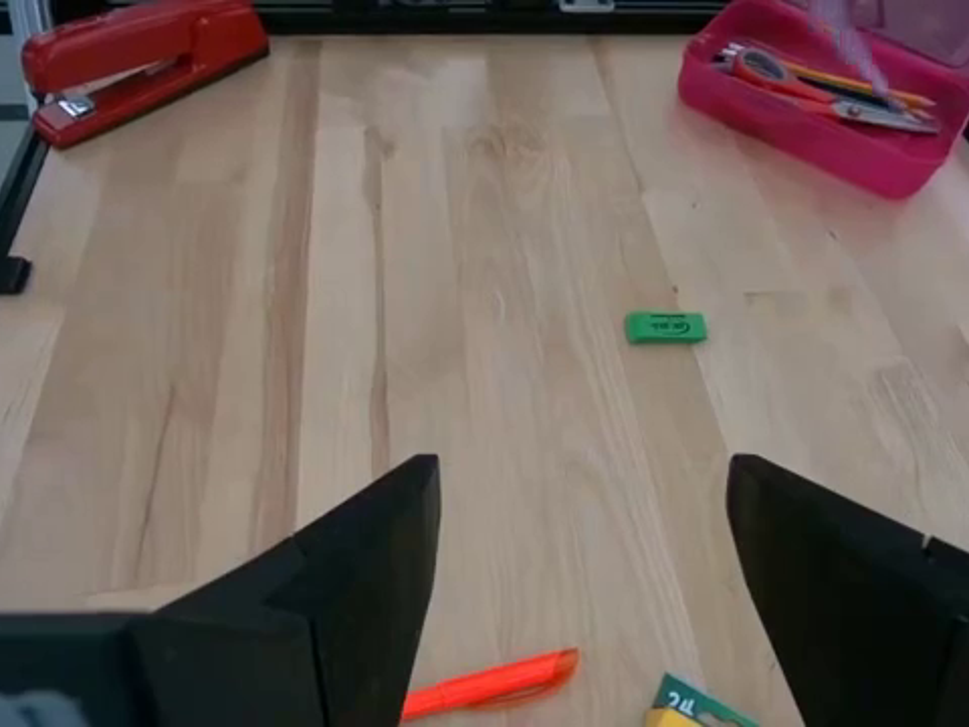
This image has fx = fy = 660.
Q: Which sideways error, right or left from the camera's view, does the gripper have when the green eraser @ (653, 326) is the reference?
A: left
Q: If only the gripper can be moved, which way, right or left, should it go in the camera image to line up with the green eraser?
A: right
